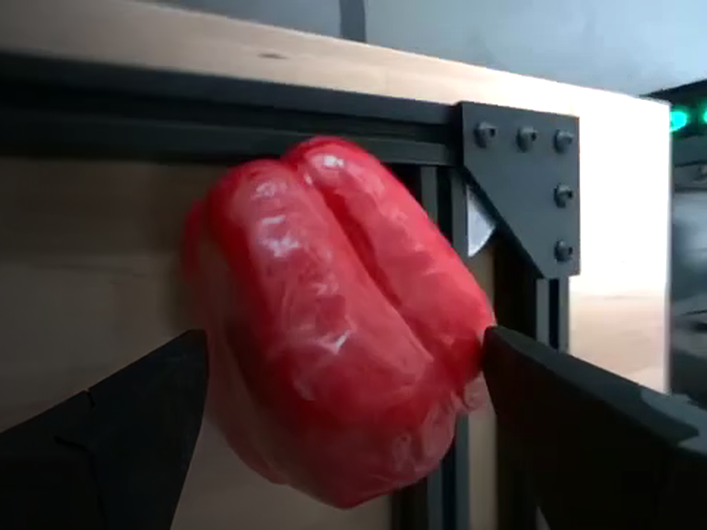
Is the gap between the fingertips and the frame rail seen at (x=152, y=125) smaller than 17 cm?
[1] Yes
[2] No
[1] Yes
